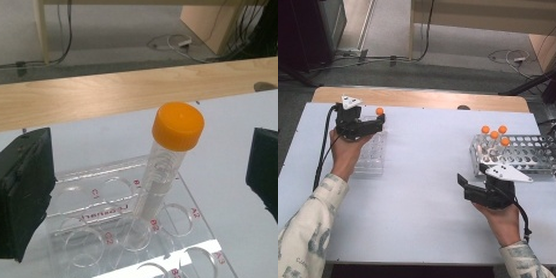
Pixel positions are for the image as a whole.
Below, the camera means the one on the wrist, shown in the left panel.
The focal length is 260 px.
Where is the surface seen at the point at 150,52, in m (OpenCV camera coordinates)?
(0.077, -0.566, 1.710)

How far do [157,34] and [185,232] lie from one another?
1952mm

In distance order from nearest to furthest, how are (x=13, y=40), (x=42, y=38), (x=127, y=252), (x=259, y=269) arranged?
(x=127, y=252)
(x=259, y=269)
(x=42, y=38)
(x=13, y=40)

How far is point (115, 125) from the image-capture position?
0.890 ft

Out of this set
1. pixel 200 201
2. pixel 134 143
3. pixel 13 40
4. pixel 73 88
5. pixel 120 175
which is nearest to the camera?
pixel 120 175

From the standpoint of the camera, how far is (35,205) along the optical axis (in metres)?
0.080

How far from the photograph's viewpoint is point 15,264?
169mm

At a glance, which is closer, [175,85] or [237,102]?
[237,102]

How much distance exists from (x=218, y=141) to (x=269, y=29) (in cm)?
128.1

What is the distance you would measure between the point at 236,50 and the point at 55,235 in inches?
60.35

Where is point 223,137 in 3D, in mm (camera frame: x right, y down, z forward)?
(90, -1, 286)

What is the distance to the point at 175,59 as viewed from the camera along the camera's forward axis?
1694 millimetres

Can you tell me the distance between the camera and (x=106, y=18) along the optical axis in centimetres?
195.2

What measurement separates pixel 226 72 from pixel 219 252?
34.6 cm

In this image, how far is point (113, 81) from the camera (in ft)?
1.167

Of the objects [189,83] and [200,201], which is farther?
[189,83]

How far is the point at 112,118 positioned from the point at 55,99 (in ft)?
0.279

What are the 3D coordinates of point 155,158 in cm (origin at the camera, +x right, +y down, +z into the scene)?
(0.8, 0.9, 12.5)

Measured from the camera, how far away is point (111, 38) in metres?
1.761

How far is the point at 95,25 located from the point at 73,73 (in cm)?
62.4

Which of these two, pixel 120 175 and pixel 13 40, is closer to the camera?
pixel 120 175

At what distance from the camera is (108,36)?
1765 mm

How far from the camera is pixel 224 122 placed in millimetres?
304
